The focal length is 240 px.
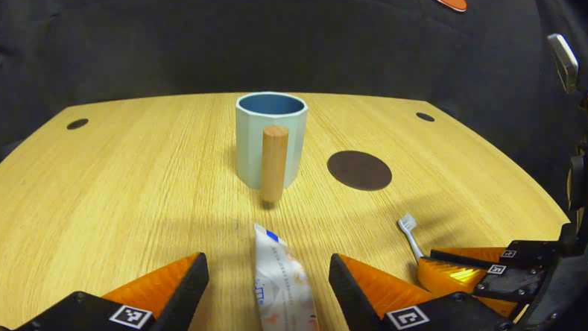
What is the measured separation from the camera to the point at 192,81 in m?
0.502

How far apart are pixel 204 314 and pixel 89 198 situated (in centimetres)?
21.4

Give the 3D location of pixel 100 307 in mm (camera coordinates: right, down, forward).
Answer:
(-74, 67, 54)

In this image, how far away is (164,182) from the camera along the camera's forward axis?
0.857 feet

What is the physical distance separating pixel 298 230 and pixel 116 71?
58.6 cm

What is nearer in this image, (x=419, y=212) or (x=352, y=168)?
(x=419, y=212)

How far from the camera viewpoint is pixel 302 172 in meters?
0.307

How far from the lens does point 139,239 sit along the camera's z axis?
18.6 cm

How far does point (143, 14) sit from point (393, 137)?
2.000ft

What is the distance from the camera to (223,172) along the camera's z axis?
11.47 inches

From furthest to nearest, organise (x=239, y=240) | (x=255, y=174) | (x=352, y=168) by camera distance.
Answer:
(x=352, y=168) > (x=255, y=174) > (x=239, y=240)

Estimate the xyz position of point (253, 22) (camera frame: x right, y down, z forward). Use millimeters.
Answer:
(-78, -355, 430)

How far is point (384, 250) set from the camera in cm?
21.5

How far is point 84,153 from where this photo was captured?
280mm

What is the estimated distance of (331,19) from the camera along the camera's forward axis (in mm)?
451

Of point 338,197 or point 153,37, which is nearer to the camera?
point 338,197

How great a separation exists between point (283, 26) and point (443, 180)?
1.546ft
